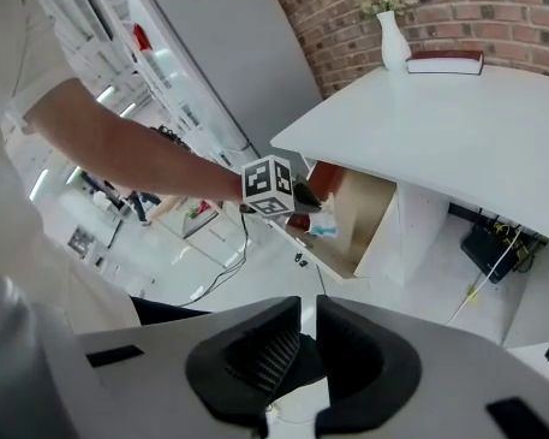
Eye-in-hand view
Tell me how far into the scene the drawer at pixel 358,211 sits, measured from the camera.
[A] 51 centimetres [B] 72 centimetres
[A]
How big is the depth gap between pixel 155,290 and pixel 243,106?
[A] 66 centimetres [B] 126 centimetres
[B]
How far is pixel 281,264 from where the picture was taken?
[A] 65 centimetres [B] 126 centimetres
[B]
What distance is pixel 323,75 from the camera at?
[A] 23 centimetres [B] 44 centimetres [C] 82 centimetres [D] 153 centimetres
[C]
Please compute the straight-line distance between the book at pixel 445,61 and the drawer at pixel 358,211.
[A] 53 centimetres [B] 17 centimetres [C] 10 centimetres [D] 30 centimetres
[A]
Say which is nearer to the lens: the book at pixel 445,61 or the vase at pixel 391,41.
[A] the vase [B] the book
[B]
